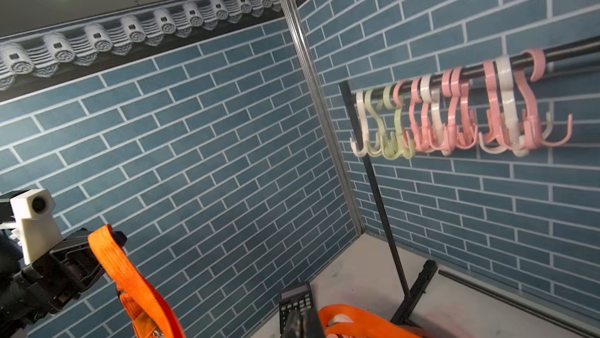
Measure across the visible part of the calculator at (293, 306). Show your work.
True span ≈ 11.8 cm
Edge pixels: (279, 310), (313, 302)
Span in the image = √((313 - 279)² + (310 - 302)²) = 35 px
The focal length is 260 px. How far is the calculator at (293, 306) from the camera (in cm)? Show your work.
Depth = focal length × true span / span in the image = 260 × 11.8 / 35 = 87.7 cm
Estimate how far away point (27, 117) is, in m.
0.565
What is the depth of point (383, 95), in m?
0.470
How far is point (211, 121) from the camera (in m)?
0.763
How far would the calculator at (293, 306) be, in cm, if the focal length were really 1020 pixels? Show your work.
Depth = focal length × true span / span in the image = 1020 × 11.8 / 35 = 343.9 cm
